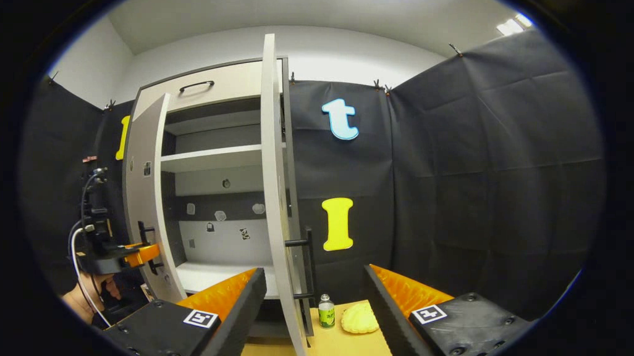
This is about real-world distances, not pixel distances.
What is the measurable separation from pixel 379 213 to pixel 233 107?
1.038m

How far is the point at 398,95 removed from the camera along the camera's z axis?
1.294 metres

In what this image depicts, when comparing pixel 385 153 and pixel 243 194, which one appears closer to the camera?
pixel 243 194

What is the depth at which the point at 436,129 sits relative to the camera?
3.263ft

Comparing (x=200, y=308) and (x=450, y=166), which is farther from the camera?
(x=450, y=166)

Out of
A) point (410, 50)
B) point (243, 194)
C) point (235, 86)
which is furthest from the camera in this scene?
point (410, 50)

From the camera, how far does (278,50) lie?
120.4 centimetres

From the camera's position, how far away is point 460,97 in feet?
2.722

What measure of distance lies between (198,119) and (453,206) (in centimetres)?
124.1

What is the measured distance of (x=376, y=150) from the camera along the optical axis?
1232mm

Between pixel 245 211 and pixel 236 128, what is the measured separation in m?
0.402

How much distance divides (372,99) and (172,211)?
57.35 inches

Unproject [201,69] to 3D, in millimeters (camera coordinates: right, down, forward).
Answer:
(-373, -407, 477)

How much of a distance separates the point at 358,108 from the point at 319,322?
4.528ft

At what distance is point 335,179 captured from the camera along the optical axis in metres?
1.113

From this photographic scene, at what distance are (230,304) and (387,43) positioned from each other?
7.807 feet

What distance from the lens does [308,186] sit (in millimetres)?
1059

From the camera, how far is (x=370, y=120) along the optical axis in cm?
126.2

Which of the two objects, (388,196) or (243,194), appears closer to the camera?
(243,194)

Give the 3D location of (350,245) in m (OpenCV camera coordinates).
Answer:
(0.200, 0.451, 1.092)

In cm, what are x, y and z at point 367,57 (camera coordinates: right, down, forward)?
(46.4, -122.7, 142.9)

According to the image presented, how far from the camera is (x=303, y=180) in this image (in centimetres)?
105.2

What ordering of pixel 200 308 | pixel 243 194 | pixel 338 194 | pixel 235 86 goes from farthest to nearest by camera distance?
pixel 338 194, pixel 243 194, pixel 235 86, pixel 200 308
